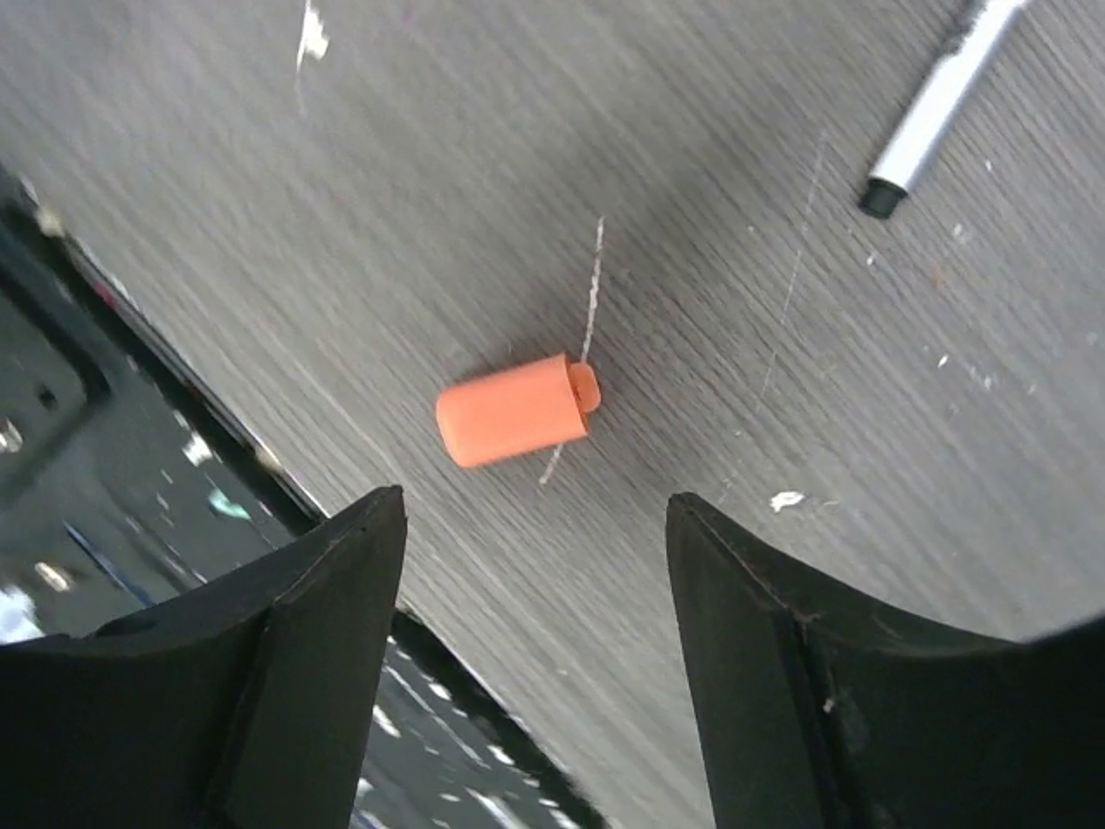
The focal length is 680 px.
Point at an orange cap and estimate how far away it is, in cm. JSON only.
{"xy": [515, 413], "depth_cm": 18.6}
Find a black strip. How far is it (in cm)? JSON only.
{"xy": [178, 368], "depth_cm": 21.7}
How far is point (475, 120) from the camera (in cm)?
18.8
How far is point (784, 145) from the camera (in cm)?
17.9
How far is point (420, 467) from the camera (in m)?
0.213
